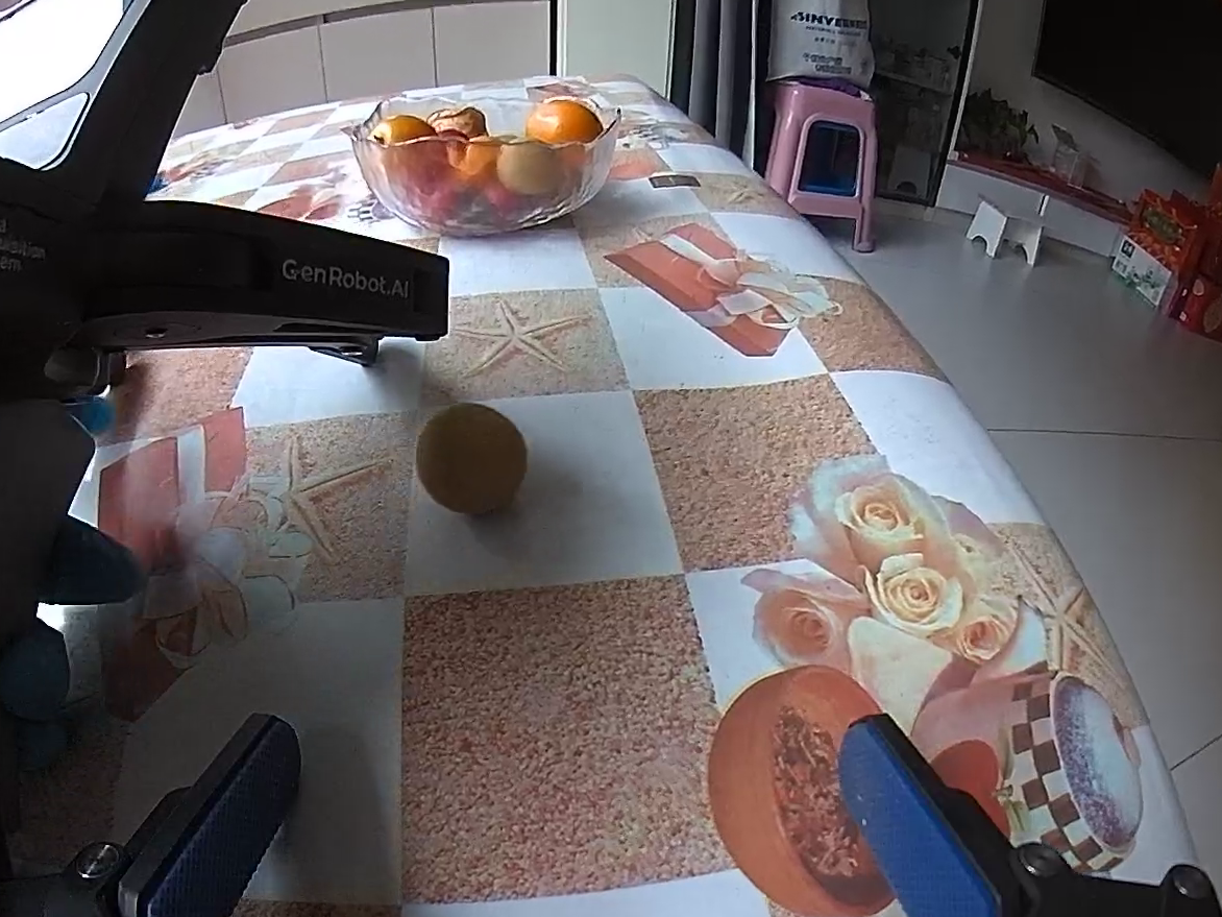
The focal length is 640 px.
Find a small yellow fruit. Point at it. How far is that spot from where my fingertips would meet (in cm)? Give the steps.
Where the fingertips would meet: pixel (571, 718), depth ≈ 12.9 cm
Small yellow fruit: pixel (469, 453), depth ≈ 14.4 cm
Ahead = object depth − fingertip depth = 14.4 − 12.9 = 1.5 cm
Right of the fingertips ≈ -2.3 cm
Down from the fingertips ≈ -5.7 cm
Distance = √(ahead² + right² + down²) = √(1.5² + (-2.3)² + (-5.7)²) = 6.3 cm
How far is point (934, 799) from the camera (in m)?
0.077
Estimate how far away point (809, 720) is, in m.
0.117
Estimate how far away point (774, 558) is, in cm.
14.4
